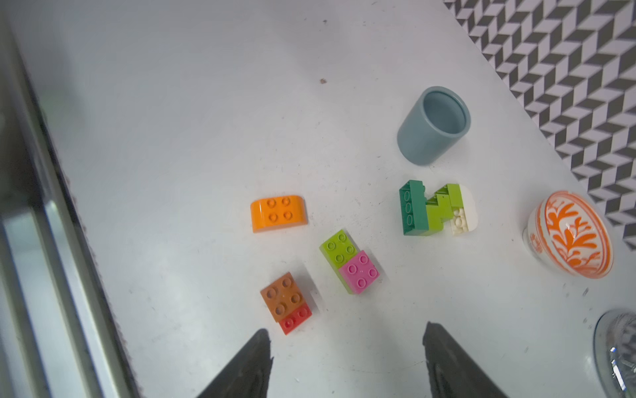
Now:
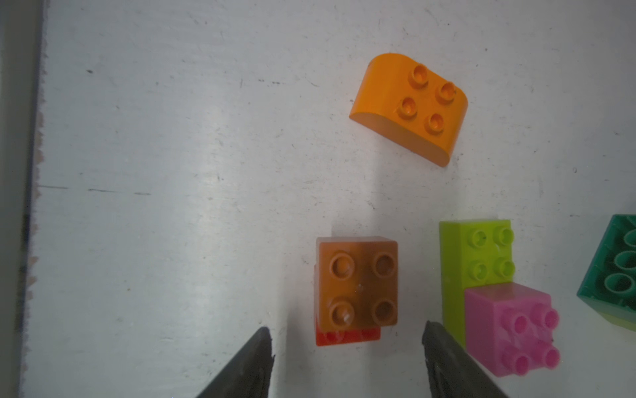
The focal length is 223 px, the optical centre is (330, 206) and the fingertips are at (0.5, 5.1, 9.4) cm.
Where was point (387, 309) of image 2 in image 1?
[295, 297]
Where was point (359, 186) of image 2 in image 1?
[273, 257]
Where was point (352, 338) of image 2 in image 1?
[298, 320]
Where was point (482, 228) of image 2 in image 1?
[329, 240]
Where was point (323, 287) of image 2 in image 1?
[270, 305]
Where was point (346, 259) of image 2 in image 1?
[271, 289]
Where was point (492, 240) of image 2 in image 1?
[338, 242]
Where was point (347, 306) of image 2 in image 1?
[283, 306]
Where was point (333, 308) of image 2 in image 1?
[275, 310]
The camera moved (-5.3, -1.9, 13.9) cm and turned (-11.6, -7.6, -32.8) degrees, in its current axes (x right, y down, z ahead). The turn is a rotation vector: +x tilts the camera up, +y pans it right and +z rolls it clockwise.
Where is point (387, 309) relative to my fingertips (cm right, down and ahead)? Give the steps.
Match in image 1: (295, 297)
Lens distortion: small, but non-square pixels can throw off triangulation
Depth by eye ≈ 9.6 cm
Right of the camera ≈ 2.4 cm
Down from the camera ≈ 4.1 cm
Offset = (right, down, depth) − fingertips = (2.4, 4.1, 9.6) − (0.5, 5.1, 9.4) = (1.9, -1.0, 0.2) cm
Between the fingers? maybe
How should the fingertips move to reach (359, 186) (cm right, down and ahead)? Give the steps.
Match in image 1: (273, 257)
Lens distortion: small
Corrected for the turn = (273, 257) rotated by (11.6, 7.6, 32.8) degrees = (297, 183)
Disparity in x = 297 − 359 = -62 px
Pixels from centre = 297 − 330 = -33 px
Depth = (focal length × move right − pixels from centre × move ahead) ÷ disparity = (223 × (-5.3) − (-33) × 13.9) ÷ (-62) = (-1181.9 − (-458.7)) ÷ (-62) = -723.2 ÷ (-62) = 11.7 cm
Right of the camera = (x − centre x) × depth ÷ focal length = (359 − 330) × 11.7 ÷ 223 = 1.5 cm
Down from the camera = (y − centre y) × depth ÷ focal length = (186 − 206) × 11.7 ÷ 223 = -1.0 cm
Offset = (right, down, depth) − fingertips = (1.5, -1.0, 11.7) − (0.5, 5.1, 9.4) = (1.0, -6.1, 2.3) cm
Between the fingers? no
